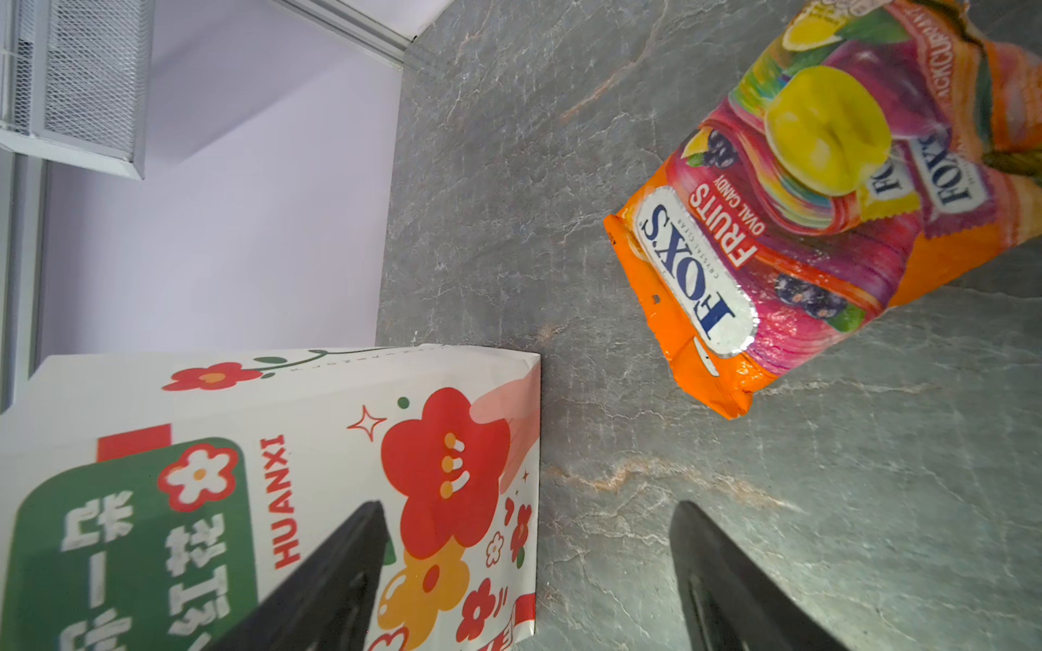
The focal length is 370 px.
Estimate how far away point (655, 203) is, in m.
0.21
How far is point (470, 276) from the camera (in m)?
0.40
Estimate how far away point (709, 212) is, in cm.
17.5
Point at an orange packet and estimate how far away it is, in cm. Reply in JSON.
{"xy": [790, 225], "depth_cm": 14.5}
